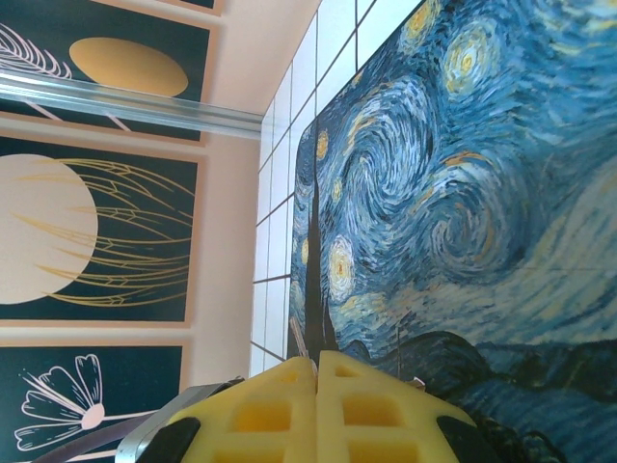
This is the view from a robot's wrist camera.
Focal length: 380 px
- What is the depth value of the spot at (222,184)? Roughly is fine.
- ~0.75 m
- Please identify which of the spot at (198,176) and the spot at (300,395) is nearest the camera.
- the spot at (300,395)
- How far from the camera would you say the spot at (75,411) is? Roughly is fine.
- ~0.62 m
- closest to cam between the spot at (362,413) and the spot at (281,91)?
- the spot at (362,413)
